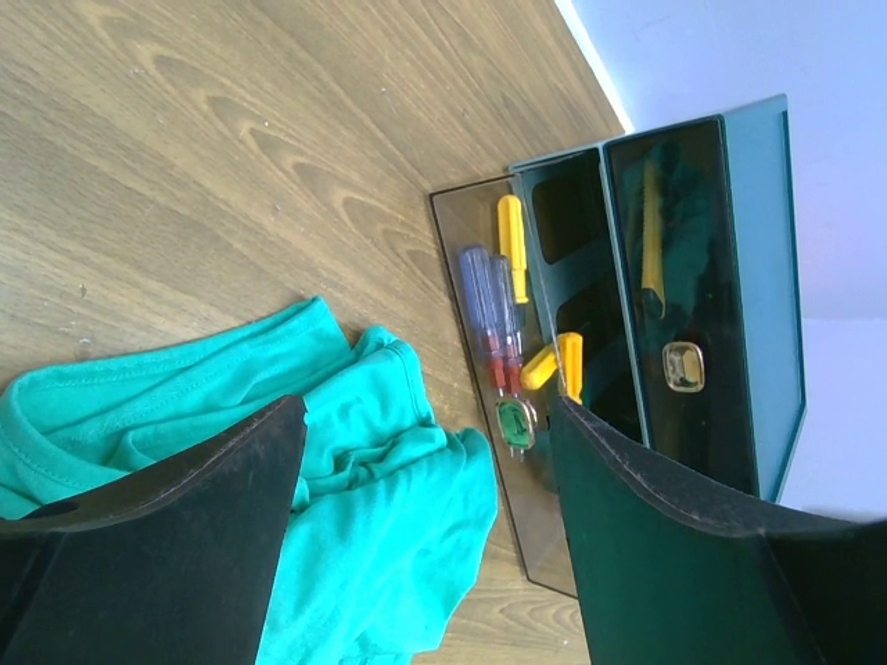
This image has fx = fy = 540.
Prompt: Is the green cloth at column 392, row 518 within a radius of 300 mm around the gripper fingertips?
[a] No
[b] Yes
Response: b

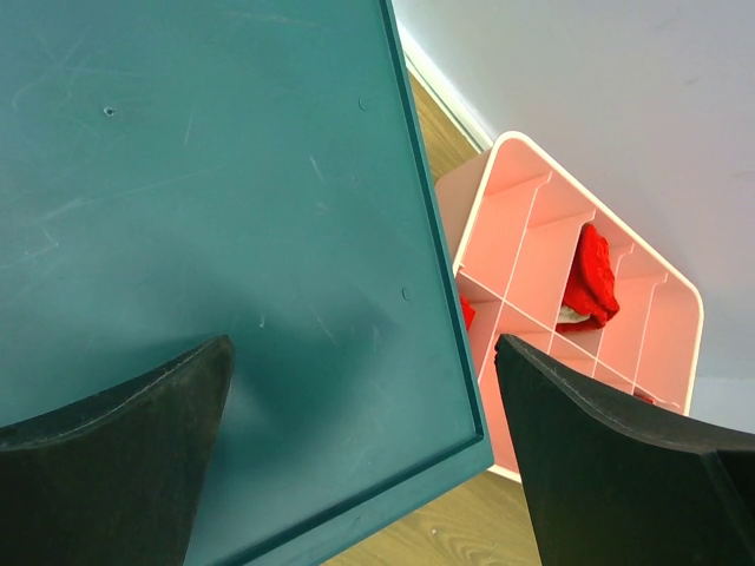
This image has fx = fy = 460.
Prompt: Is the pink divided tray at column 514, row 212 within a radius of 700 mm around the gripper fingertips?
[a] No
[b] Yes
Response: b

